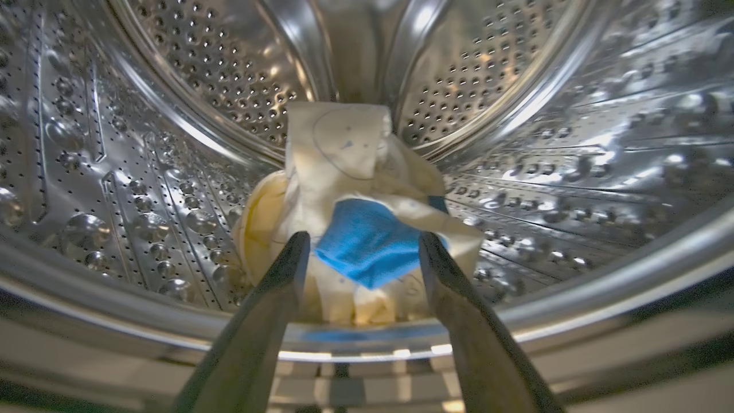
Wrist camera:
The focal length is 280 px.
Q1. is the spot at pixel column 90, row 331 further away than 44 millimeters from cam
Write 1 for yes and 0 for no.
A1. 1

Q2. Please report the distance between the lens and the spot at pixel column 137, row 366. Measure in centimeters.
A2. It's 10.2 centimeters away.

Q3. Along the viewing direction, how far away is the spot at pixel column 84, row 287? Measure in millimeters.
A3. I'd say 108 millimeters.

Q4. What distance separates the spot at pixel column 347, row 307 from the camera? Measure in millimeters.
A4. Maybe 135 millimeters.

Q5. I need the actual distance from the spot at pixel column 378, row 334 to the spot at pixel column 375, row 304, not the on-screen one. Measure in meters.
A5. Roughly 0.014 meters.

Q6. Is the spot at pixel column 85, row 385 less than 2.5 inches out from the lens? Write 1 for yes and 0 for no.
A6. 0

